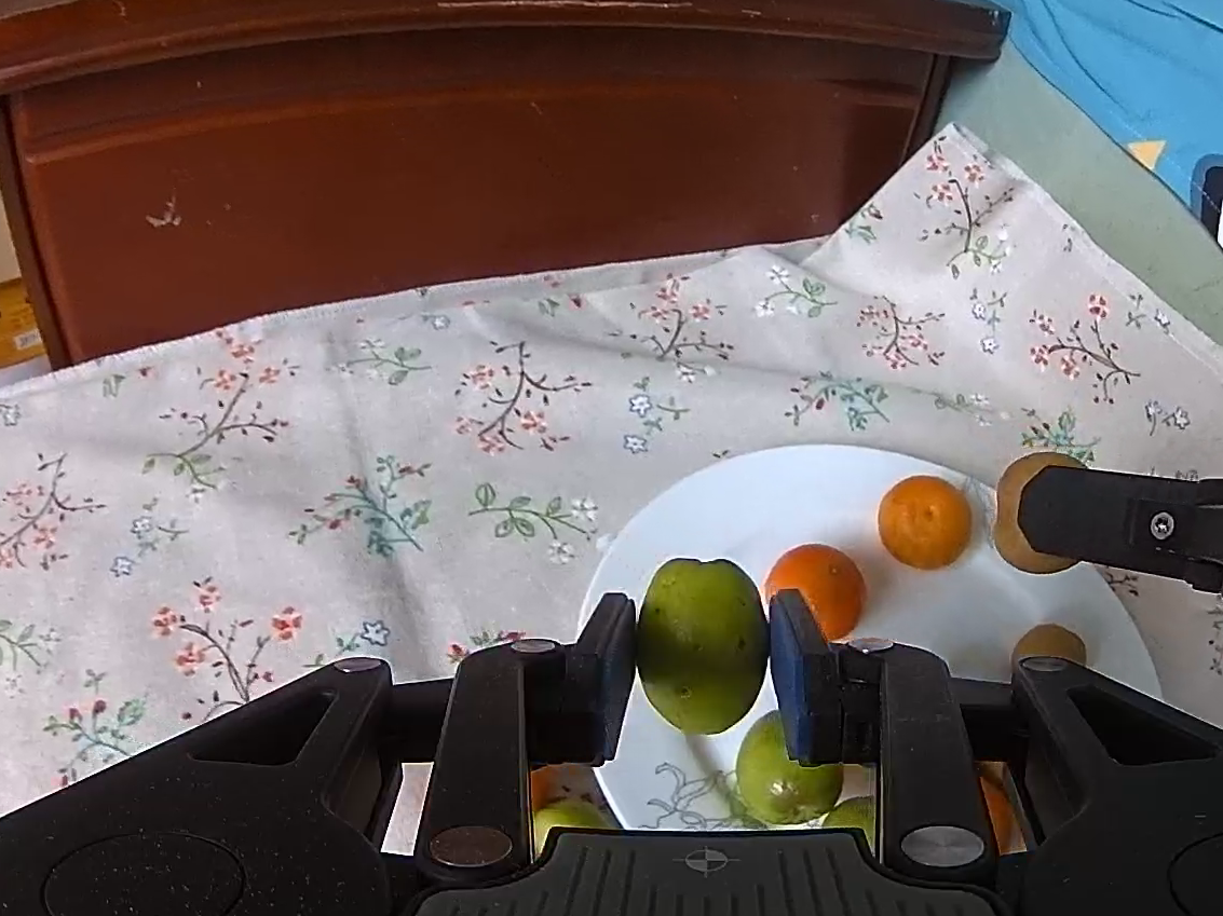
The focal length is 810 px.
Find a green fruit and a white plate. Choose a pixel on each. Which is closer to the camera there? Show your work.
Green fruit: pixel (704, 624), depth ~ 14.1 cm
White plate: pixel (751, 507), depth ~ 29.3 cm
Compare the depths: 14.1 < 29.3
Closer to the camera: green fruit
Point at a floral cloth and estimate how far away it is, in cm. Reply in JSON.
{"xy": [86, 560], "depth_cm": 22.1}
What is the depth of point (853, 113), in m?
0.389
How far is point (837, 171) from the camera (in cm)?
41.2
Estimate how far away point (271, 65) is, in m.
0.245
